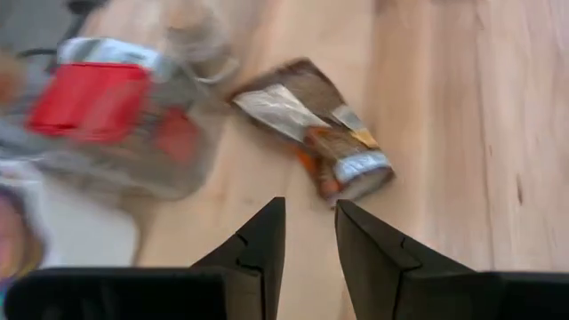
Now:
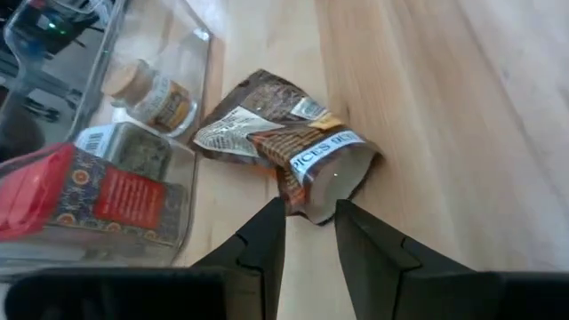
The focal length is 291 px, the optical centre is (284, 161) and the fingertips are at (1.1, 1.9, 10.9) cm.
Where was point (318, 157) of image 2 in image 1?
[362, 167]
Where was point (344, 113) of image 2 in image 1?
[372, 129]
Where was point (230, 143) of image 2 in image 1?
[280, 122]
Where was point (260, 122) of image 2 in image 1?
[304, 111]
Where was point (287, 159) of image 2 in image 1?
[335, 158]
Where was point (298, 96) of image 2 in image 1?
[338, 100]
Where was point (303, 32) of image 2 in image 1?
[351, 46]
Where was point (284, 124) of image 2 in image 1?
[328, 124]
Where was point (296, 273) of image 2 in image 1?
[303, 249]
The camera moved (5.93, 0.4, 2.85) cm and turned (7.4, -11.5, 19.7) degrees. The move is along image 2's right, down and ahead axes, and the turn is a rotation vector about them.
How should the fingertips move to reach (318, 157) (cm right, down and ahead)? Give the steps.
In image 1: (362, 167)
Lens distortion: small
Without the rotation = (362, 167) rotated by (-7.4, 11.5, -19.7) degrees = (432, 167)
Disparity in x = 432 - 318 = 114 px
Pixels from centre = 432 - 284 = 148 px
Depth = (focal length * move right - pixels from centre * move ahead) / disparity = (291 * 5.93 - 148 * 2.85) / 114 = (1725.63 - 421.8) / 114 = 1303.83 / 114 = 11.4 cm
Right of the camera = (x - centre x) * depth / focal length = (318 - 284) * 11.4 / 291 = 1.3 cm
Down from the camera = (y - centre y) * depth / focal length = (157 - 161) * 11.4 / 291 = -0.2 cm
From the fingertips = (right, down, depth) - fingertips = (1.3, -0.2, 11.4) - (1.1, 1.9, 10.9) = (0.2, -2.1, 0.5) cm
Would closing now pinch that exact spot? maybe
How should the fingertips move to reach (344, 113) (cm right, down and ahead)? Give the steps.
In image 1: (372, 129)
Lens distortion: small
Without the rotation = (372, 129) rotated by (-7.4, 11.5, -19.7) degrees = (427, 125)
Disparity in x = 427 - 344 = 83 px
Pixels from centre = 427 - 284 = 143 px
Depth = (focal length * move right - pixels from centre * move ahead) / disparity = (291 * 5.93 - 143 * 2.85) / 83 = (1725.63 - 407.55) / 83 = 1318.08 / 83 = 15.9 cm
Right of the camera = (x - centre x) * depth / focal length = (344 - 284) * 15.9 / 291 = 3.3 cm
Down from the camera = (y - centre y) * depth / focal length = (113 - 161) * 15.9 / 291 = -2.6 cm
From the fingertips = (right, down, depth) - fingertips = (3.3, -2.6, 15.9) - (1.1, 1.9, 10.9) = (2.2, -4.5, 5.0) cm
Would closing now pinch that exact spot? no
